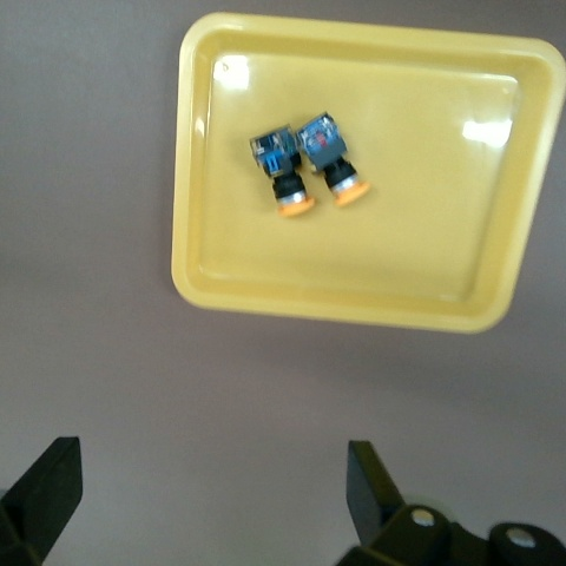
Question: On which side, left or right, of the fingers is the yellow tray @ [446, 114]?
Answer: Going by the photo, right.

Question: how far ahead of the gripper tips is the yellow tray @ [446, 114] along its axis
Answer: The yellow tray @ [446, 114]: 28.2 cm.

